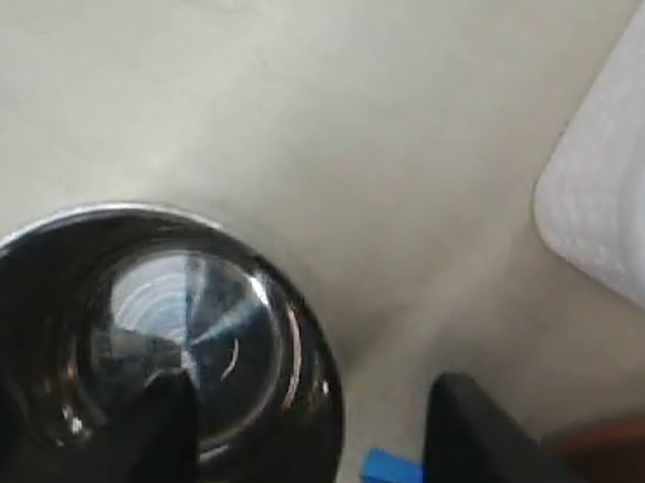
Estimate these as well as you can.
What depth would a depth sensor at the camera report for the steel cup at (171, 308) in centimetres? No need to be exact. Approximately 19 centimeters.
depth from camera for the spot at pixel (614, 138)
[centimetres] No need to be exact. The depth is 15 centimeters.
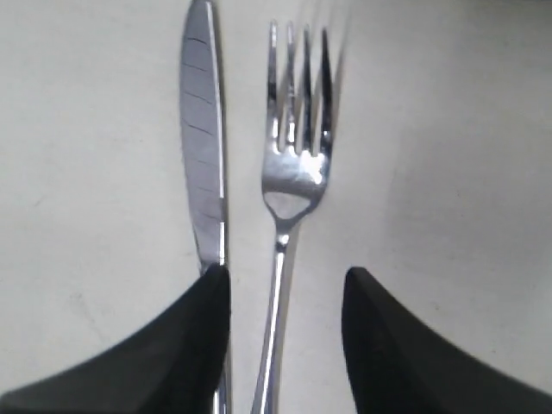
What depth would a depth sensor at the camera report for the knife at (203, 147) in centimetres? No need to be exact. Approximately 17 centimeters.
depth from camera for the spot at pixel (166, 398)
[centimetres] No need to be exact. The depth is 6 centimeters.
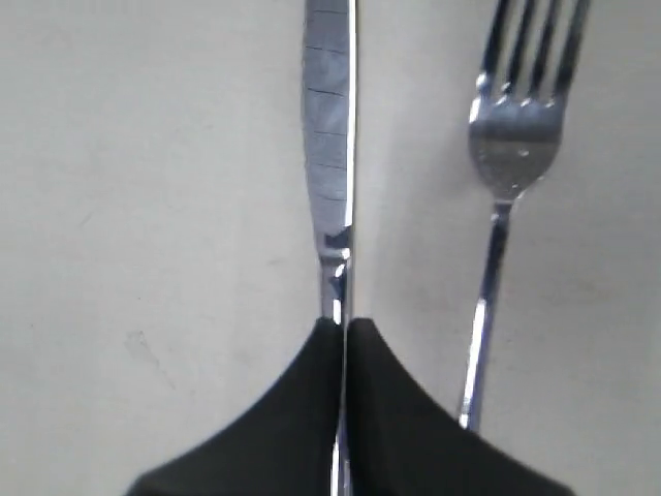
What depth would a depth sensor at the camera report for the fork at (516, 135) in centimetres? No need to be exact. Approximately 15 centimeters.
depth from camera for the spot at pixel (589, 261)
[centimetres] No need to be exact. The depth is 15 centimeters.
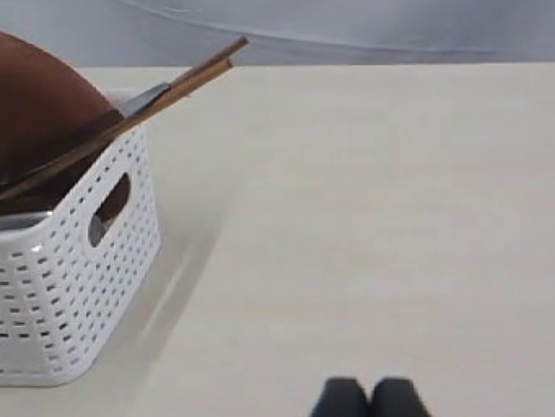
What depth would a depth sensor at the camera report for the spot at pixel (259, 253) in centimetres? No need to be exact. Approximately 47 centimeters.
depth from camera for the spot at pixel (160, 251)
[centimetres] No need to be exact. The depth is 48 centimeters.
